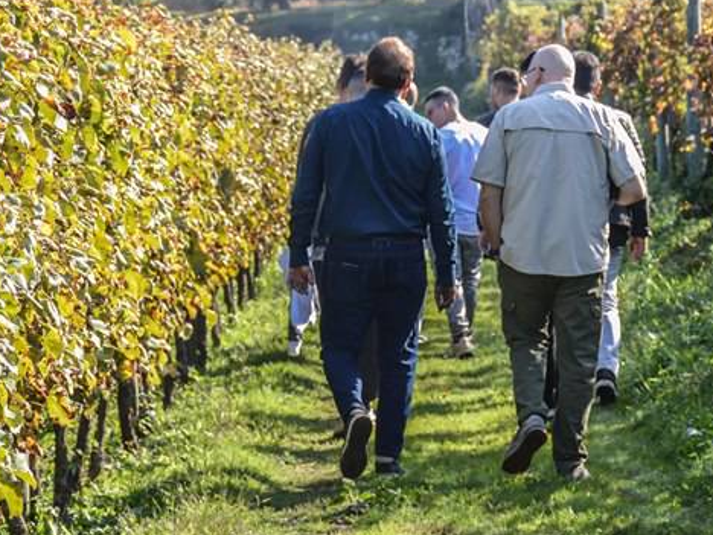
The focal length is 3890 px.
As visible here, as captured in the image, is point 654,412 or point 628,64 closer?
point 654,412

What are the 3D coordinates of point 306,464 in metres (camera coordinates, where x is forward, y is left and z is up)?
(20.61, 0.26, -1.04)

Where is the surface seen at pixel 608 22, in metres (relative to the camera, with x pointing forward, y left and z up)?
(58.41, -3.79, 3.69)

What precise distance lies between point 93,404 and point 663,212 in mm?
24826

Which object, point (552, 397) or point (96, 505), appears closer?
point (96, 505)

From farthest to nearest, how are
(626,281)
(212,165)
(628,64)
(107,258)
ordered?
1. (628,64)
2. (626,281)
3. (212,165)
4. (107,258)

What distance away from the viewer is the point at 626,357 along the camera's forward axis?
25013 millimetres

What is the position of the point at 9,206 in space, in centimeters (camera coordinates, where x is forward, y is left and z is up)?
(1332, 119, 21)

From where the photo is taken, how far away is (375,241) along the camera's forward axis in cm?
1816

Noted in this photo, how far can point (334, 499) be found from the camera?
724 inches

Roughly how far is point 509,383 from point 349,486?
6.34m

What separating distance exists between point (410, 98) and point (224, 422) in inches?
102

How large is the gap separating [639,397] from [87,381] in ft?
24.0

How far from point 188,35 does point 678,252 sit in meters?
7.97

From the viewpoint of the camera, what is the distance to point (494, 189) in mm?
18483

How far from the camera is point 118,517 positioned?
1756 cm

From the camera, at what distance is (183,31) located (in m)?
27.6

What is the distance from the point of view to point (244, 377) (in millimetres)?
26477

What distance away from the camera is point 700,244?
34.3 metres

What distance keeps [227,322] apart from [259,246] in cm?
322

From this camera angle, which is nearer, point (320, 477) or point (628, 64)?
point (320, 477)

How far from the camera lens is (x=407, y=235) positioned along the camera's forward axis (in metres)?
18.3

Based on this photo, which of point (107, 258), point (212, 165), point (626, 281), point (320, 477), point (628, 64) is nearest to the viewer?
point (107, 258)
